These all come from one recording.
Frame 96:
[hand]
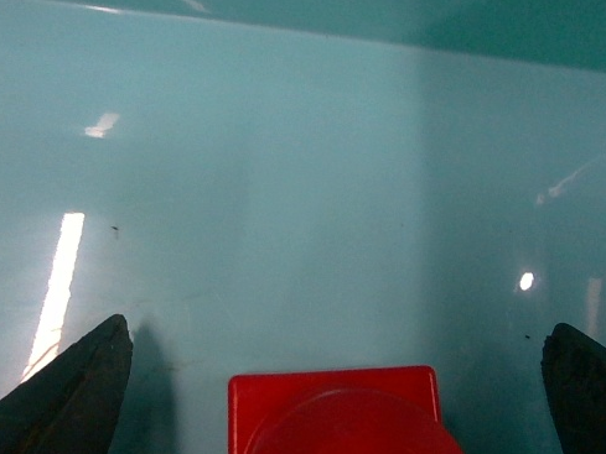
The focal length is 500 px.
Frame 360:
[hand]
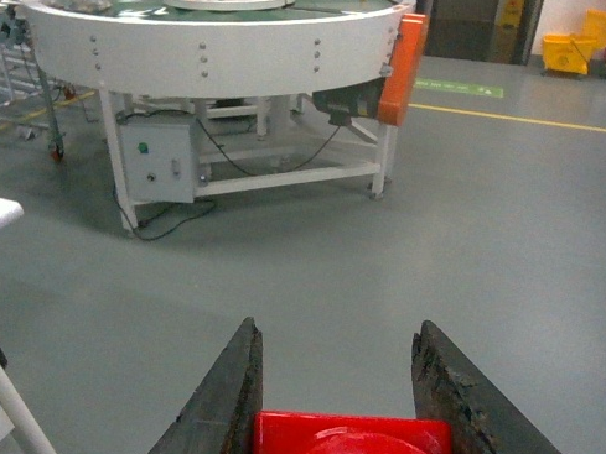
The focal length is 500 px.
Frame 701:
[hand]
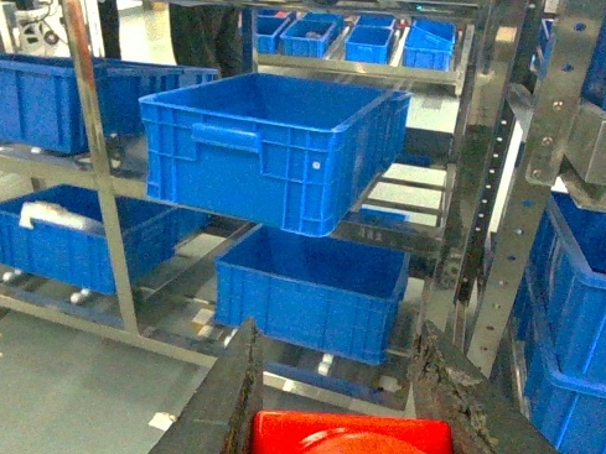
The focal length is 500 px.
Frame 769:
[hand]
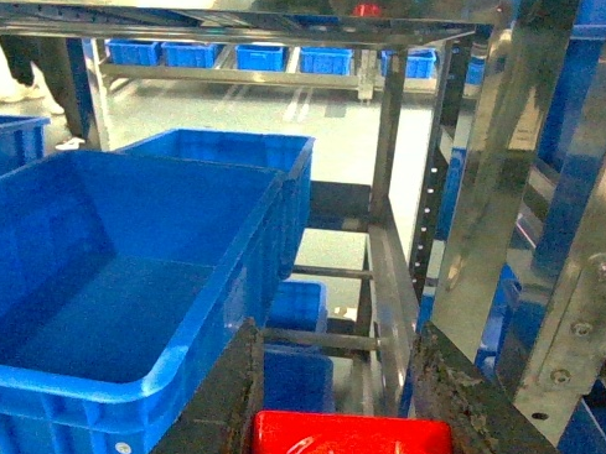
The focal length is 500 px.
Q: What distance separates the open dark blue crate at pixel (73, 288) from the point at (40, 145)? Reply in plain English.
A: Somewhere around 23.5 inches.
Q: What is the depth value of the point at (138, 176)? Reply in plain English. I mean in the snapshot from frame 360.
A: Roughly 73.8 inches.
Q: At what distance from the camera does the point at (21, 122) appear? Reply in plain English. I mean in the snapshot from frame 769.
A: It's about 40.4 inches away.
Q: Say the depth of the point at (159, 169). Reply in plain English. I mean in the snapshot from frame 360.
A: About 73.4 inches from the camera.
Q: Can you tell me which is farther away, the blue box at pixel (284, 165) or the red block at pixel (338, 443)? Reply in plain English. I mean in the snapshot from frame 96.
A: It's the blue box.
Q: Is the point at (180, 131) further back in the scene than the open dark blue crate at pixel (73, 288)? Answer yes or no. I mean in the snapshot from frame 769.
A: Yes
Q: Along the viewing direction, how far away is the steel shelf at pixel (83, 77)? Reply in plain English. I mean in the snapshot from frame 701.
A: Somewhere near 33.6 inches.
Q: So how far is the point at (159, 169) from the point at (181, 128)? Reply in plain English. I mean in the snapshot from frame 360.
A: About 7.7 inches.
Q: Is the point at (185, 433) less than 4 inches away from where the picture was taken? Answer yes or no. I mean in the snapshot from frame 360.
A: Yes
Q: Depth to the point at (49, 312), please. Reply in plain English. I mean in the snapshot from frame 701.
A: I'd say 48.2 inches.
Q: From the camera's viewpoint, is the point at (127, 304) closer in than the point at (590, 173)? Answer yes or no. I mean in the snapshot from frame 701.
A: No
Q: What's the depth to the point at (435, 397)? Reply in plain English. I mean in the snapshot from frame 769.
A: The camera is 3.2 inches from the point at (435, 397).
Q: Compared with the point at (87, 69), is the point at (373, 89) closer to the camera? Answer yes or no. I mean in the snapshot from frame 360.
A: No
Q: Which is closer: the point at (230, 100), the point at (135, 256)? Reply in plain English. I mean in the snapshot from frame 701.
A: It looks like the point at (230, 100) is nearer.
